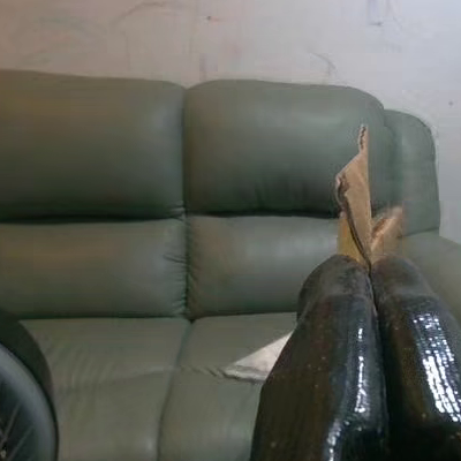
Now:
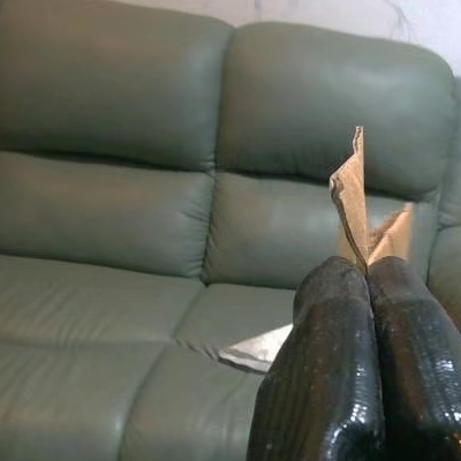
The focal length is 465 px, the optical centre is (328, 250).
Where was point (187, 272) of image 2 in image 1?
[172, 311]
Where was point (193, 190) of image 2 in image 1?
[168, 235]
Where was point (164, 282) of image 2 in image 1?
[154, 323]
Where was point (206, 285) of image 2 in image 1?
[192, 321]
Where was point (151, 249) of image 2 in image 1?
[137, 294]
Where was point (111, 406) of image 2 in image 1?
[138, 429]
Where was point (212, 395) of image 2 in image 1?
[228, 406]
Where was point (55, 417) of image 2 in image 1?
[89, 446]
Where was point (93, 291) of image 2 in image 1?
[90, 339]
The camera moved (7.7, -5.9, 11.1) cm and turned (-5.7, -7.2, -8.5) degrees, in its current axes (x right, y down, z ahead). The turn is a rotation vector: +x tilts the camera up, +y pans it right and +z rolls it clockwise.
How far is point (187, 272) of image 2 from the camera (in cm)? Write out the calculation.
Match in image 1: (172, 311)
Lens distortion: small
With the camera's turn undone = (172, 311) rotated by (5.7, 7.2, 8.5) degrees = (232, 245)
Shift in x = 232 - 187 = 45 px
Pixels from centre = 232 - 328 = -96 px
Depth = (focal length · move right - pixels from centre · move ahead) / shift = (465 · 7.7 - (-96) · 11.1) / 45 = (3580.5 - (-1065.6)) / 45 = 4646.1 / 45 = 103.2 cm
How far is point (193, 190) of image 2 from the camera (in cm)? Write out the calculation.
Match in image 1: (168, 235)
Lens distortion: small
With the camera's turn undone = (168, 235) rotated by (5.7, 7.2, 8.5) degrees = (237, 171)
Shift in x = 237 - 193 = 44 px
Pixels from centre = 237 - 328 = -91 px
Depth = (focal length · move right - pixels from centre · move ahead) / shift = (465 · 7.7 - (-91) · 11.1) / 44 = (3580.5 - (-1010.1)) / 44 = 4590.6 / 44 = 104.3 cm
